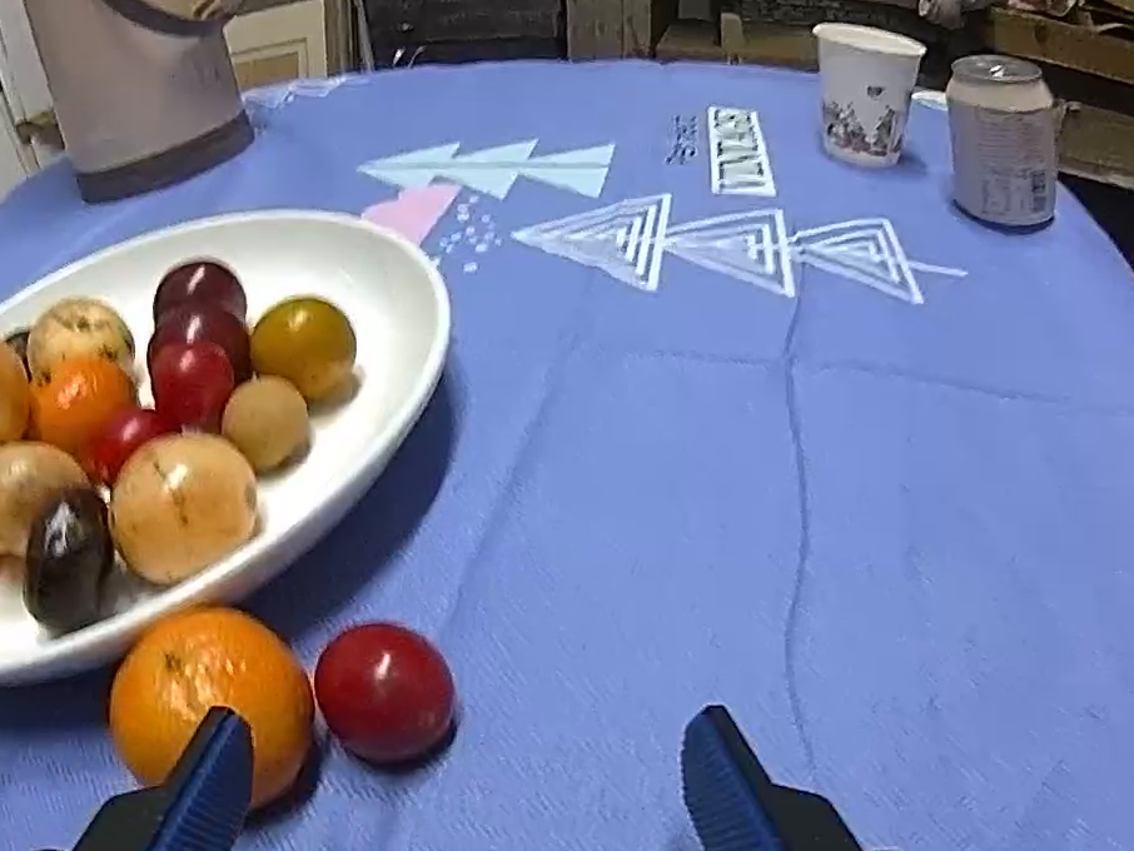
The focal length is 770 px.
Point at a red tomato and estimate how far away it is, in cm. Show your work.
Location: (384, 693)
Opposite edges: (340, 632), (433, 757)
Size in pixels = √((433 - 340)² + (757 - 632)²) = 156 px
Actual size ≈ 3.5 cm
Distance from the camera = focal length × actual size / size in pixels = 770 × 3.5 / 156 = 17.3 cm
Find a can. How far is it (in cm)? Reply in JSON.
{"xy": [1000, 137], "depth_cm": 29.3}
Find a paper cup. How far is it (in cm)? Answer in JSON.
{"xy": [866, 93], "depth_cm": 36.1}
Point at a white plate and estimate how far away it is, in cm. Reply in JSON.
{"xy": [378, 293], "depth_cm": 29.2}
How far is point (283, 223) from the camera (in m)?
0.33
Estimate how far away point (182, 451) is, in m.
0.20
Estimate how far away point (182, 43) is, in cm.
46.2
